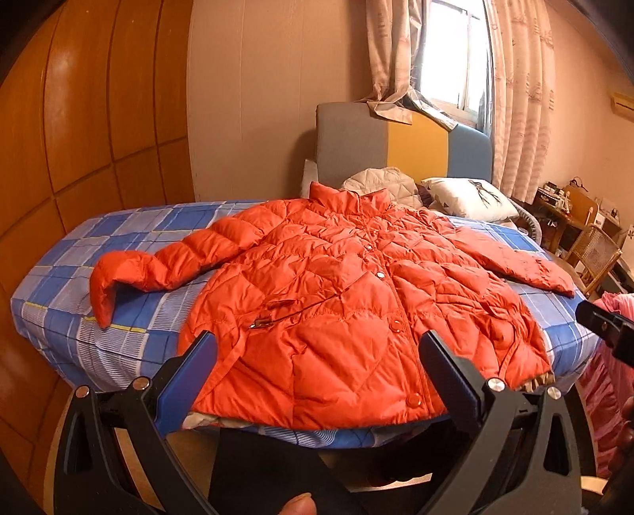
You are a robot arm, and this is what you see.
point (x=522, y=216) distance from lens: 919 mm.
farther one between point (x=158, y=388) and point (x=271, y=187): Point (x=271, y=187).
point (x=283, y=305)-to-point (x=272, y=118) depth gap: 1016 mm.
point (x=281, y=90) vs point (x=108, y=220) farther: Point (x=281, y=90).
